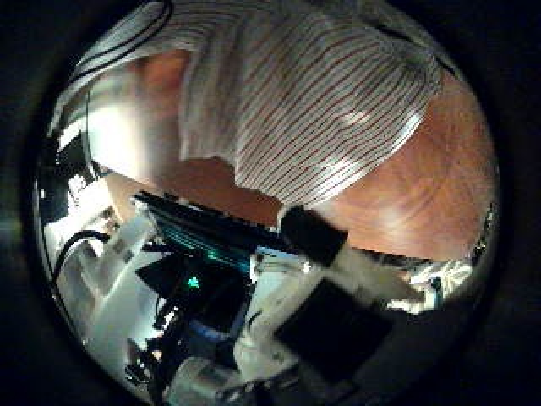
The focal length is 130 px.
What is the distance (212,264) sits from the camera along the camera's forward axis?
355mm

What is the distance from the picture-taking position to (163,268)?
0.346 m

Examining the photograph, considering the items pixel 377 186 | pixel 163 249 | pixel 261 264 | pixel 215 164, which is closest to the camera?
pixel 377 186

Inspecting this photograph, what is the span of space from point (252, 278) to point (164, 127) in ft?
1.184

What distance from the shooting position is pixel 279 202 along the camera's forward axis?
10.3 centimetres

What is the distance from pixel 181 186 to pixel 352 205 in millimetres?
169

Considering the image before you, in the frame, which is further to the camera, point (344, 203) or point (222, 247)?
point (222, 247)

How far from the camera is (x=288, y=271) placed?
0.233 m

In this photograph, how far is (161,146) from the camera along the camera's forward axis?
10.5cm

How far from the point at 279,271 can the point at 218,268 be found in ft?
0.741

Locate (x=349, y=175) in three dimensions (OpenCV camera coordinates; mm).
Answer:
(55, -17, 76)

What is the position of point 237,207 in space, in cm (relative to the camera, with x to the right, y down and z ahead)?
(-2.8, 0.7, 11.9)

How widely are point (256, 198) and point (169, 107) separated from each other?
11.8 centimetres

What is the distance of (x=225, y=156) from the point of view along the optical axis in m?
0.094

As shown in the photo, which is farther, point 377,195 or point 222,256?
point 222,256

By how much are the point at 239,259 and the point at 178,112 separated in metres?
0.300

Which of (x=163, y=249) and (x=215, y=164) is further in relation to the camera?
(x=163, y=249)

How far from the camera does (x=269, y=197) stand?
10.3 cm

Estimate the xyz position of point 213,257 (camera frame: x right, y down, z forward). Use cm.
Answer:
(-14.9, 16.4, 32.5)

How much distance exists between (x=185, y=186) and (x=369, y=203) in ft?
0.580

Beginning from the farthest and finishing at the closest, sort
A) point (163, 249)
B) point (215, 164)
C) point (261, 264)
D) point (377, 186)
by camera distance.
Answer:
1. point (163, 249)
2. point (261, 264)
3. point (215, 164)
4. point (377, 186)

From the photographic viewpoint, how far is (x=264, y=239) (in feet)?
0.811

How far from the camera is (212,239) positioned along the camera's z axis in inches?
10.74
